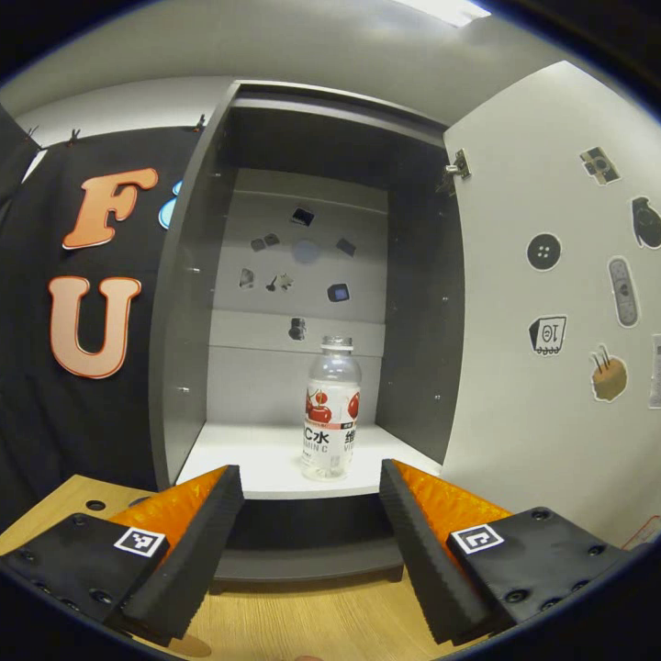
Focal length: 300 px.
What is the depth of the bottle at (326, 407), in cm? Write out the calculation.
Real size ≈ 6.4 cm
Opposite edges: (305, 406), (359, 411)
Size in the image = √((359 - 305)² + (411 - 406)²) = 54 px
Depth = focal length · real size / size in the image = 300 · 6.4 / 54 = 35.6 cm
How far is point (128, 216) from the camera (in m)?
0.666
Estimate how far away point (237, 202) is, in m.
0.586
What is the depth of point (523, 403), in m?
0.245
